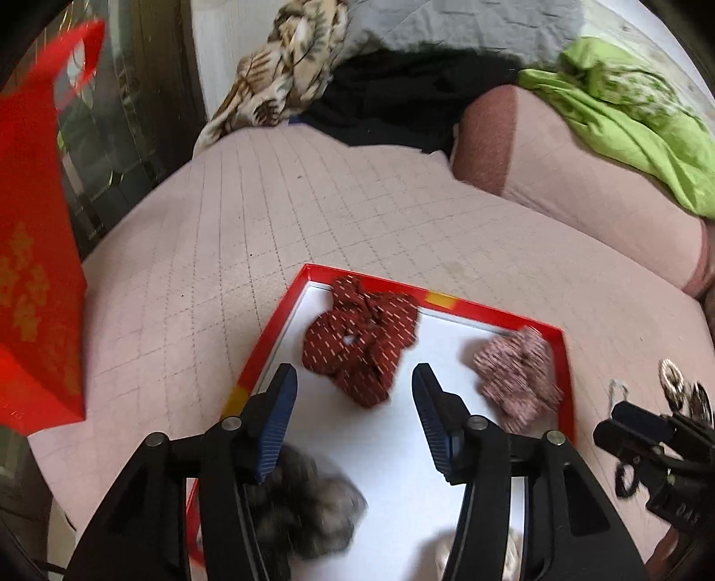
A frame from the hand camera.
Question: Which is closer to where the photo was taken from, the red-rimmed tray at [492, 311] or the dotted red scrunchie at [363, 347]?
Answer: the dotted red scrunchie

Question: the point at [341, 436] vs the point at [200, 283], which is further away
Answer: the point at [200, 283]

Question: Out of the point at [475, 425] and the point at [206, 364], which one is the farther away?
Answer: the point at [206, 364]

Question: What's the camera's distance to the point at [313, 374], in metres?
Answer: 0.203 meters

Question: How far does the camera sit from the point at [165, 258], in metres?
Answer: 0.290 meters

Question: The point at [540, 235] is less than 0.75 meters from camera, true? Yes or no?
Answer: yes

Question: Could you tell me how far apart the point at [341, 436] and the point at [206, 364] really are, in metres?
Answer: 0.130 meters

